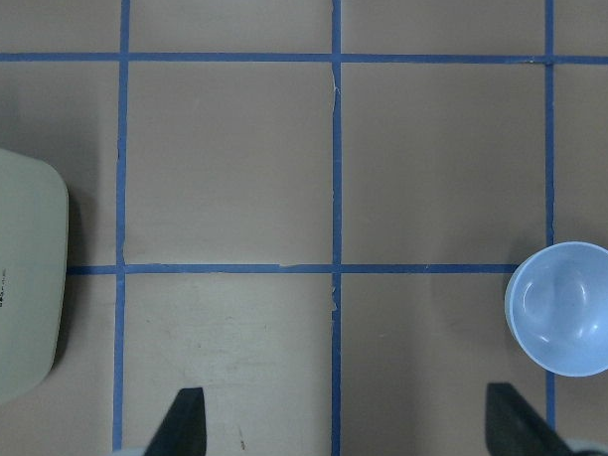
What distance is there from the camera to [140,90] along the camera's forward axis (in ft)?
1.693

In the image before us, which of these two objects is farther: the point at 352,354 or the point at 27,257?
the point at 352,354

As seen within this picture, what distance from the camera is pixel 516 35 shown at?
52.3 centimetres

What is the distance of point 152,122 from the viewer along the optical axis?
515mm

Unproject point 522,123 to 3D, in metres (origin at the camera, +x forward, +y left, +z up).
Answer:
(0.520, -0.247, 0.118)

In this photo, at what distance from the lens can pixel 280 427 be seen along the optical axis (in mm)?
504

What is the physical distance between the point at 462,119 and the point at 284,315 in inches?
11.68

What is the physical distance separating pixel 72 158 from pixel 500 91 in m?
0.485

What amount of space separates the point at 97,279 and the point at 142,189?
0.363ft

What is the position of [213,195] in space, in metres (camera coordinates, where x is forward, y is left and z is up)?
(0.513, 0.101, 0.036)

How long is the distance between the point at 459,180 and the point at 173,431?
46.2 centimetres

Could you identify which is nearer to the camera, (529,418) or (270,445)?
(529,418)

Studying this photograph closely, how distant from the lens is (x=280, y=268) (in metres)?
0.511

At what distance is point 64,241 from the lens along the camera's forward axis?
0.482 m

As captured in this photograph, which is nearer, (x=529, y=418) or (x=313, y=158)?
(x=529, y=418)

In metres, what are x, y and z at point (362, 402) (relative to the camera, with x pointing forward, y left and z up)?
(0.507, -0.064, -0.193)

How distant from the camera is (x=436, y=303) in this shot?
51.2 centimetres

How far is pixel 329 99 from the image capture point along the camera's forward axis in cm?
51.8

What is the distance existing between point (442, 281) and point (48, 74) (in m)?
0.497

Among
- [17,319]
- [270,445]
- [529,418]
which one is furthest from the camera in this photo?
[270,445]

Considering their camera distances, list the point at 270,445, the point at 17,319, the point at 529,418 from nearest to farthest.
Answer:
the point at 529,418
the point at 17,319
the point at 270,445

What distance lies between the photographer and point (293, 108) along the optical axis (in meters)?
0.517
